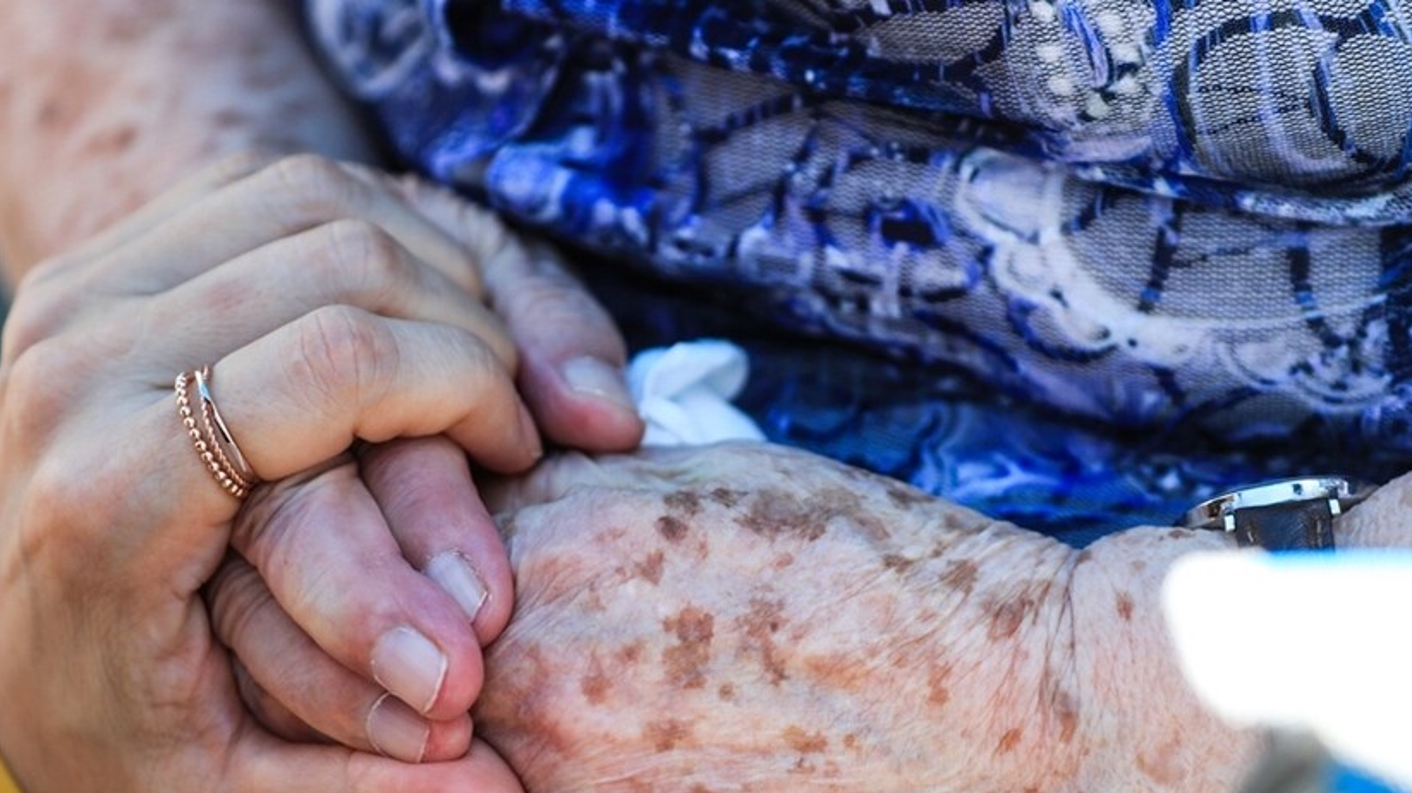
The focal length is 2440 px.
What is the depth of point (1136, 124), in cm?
28.9
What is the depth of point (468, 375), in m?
0.304
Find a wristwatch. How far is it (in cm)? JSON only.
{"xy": [1309, 532], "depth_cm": 28.0}
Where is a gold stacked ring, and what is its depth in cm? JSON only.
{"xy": [212, 435], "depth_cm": 29.3}
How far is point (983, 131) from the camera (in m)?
0.304
